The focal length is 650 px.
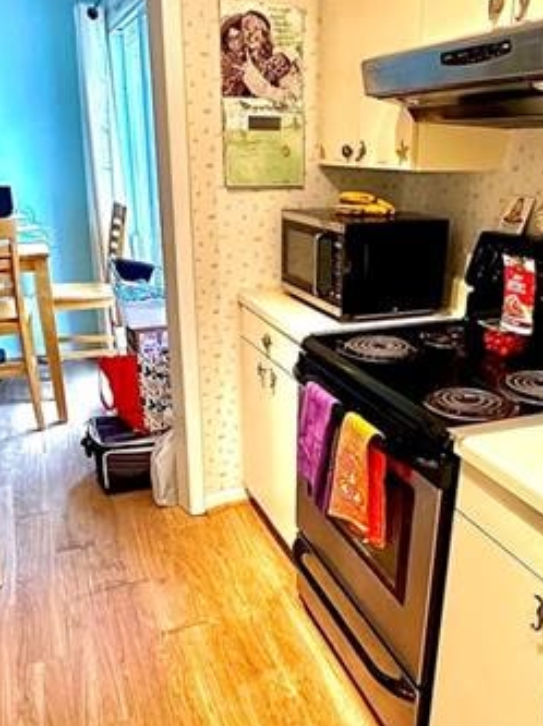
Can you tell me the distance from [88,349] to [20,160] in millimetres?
1332

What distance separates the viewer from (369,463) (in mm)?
1476

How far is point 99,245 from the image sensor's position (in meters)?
4.90

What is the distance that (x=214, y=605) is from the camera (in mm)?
2163

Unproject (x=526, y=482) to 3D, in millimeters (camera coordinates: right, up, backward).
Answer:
(422, -202, -1046)

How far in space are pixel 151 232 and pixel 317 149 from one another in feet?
6.39

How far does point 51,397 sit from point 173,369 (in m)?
1.84

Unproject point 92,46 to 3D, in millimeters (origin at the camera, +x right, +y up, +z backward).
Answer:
(-1150, 2017, -4456)

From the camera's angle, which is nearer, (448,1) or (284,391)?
(448,1)

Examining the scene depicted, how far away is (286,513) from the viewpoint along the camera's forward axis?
2258 mm

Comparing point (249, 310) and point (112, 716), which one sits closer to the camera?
point (112, 716)

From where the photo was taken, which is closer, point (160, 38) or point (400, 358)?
point (400, 358)

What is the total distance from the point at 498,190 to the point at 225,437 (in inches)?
54.9

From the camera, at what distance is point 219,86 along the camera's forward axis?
233 centimetres

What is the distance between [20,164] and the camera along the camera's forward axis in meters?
4.58

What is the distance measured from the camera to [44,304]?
3.77 metres

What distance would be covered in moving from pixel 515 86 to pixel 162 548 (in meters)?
1.93

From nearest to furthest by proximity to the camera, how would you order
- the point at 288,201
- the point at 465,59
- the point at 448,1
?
the point at 465,59
the point at 448,1
the point at 288,201

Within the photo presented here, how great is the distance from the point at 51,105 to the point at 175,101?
8.92 feet

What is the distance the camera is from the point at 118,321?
11.9 feet

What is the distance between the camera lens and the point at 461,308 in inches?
85.9

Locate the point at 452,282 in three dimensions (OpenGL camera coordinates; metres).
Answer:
(0.62, 0.26, -2.23)

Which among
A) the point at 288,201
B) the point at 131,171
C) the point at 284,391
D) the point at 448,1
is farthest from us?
the point at 131,171
